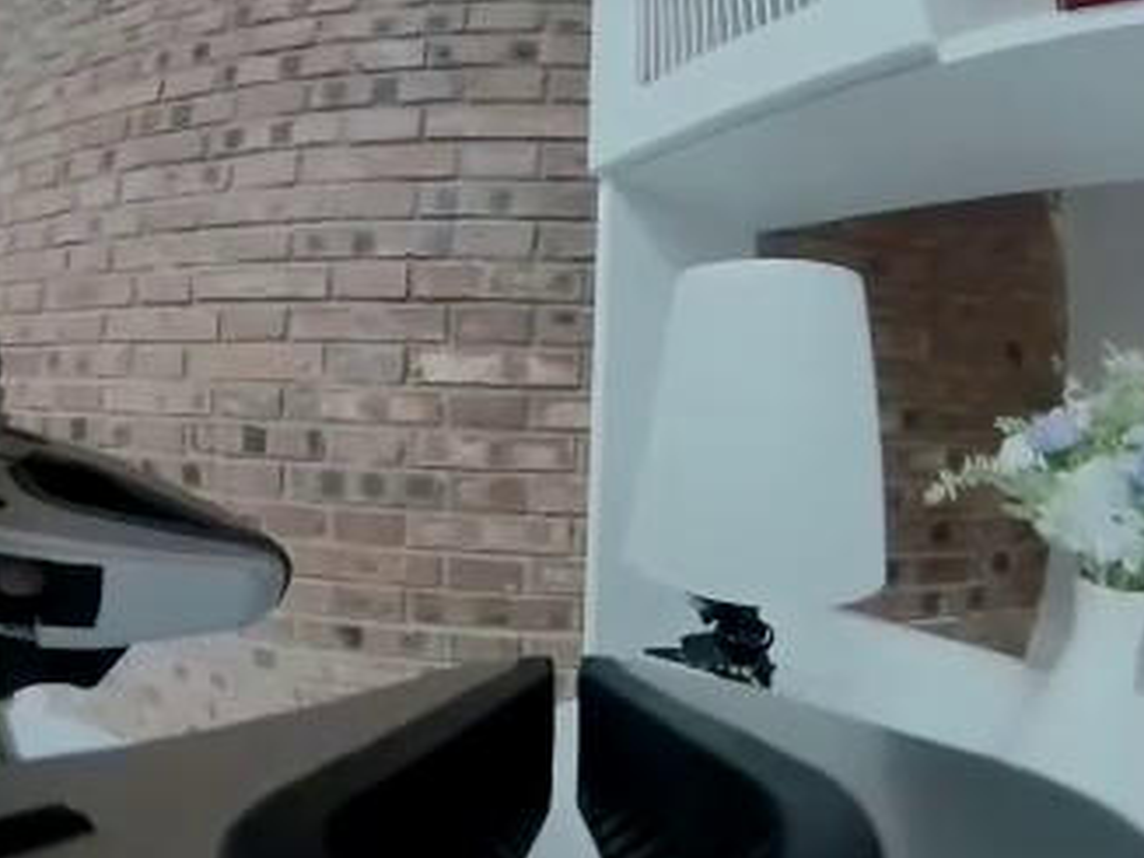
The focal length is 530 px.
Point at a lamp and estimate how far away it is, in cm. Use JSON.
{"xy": [764, 474], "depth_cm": 24.7}
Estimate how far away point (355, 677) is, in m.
0.731
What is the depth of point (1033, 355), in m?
0.718
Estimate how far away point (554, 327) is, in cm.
70.8
